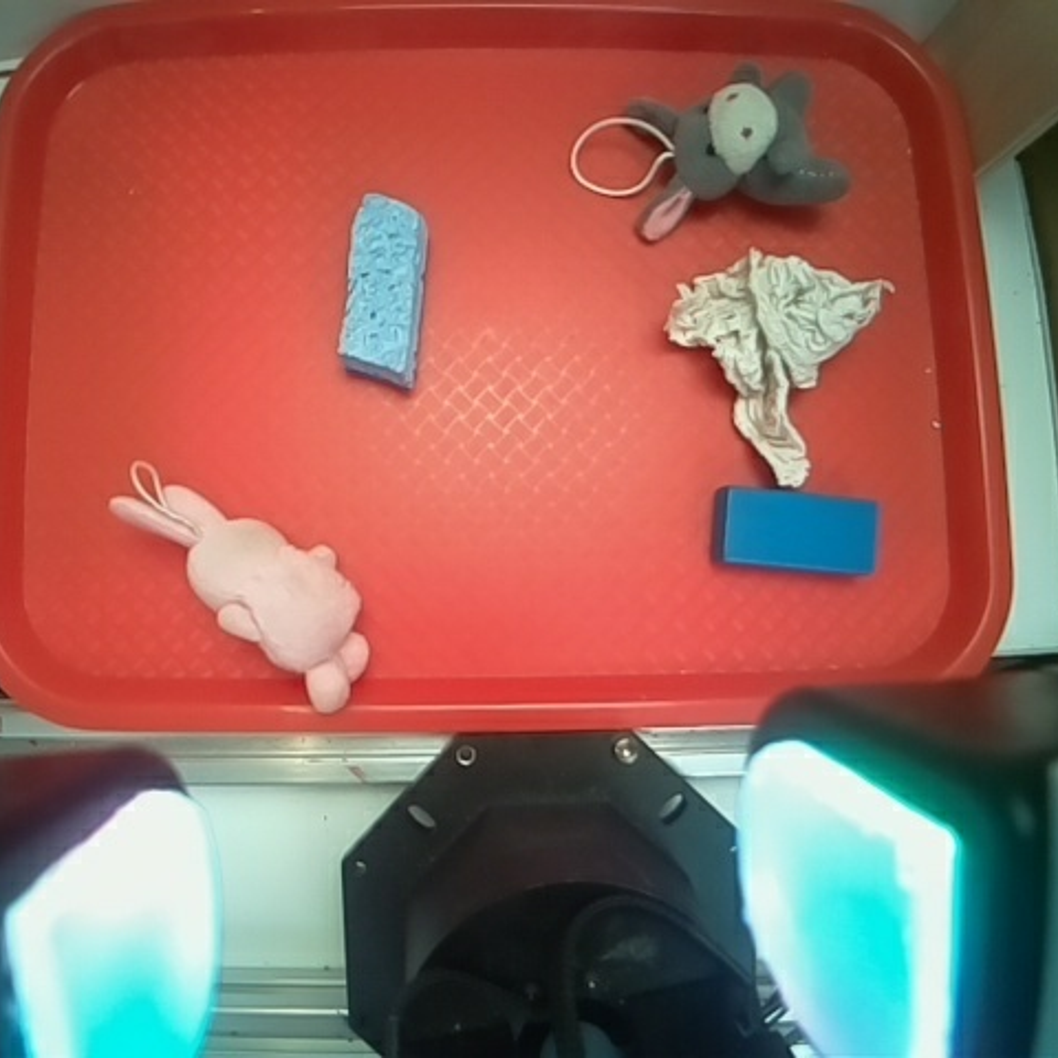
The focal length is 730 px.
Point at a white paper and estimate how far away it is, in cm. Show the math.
Position in the image: (768, 333)
Opposite edges: (670, 309), (816, 376)
Size in pixels = √((816 - 670)² + (376 - 309)²) = 161 px
Real size ≈ 6.2 cm
Distance from the camera = focal length · real size / size in pixels = 730 · 6.2 / 161 = 28.1 cm
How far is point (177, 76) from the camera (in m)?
0.298
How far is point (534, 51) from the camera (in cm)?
30.3
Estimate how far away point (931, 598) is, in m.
0.294
